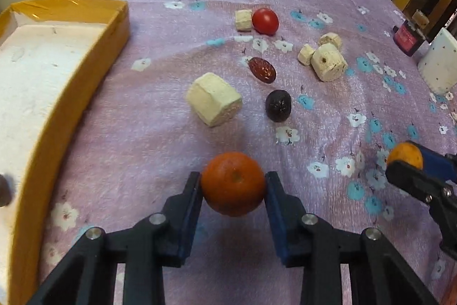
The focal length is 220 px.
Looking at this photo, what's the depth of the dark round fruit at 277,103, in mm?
167 millimetres.

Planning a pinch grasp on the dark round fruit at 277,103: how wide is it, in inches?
0.8 inches.

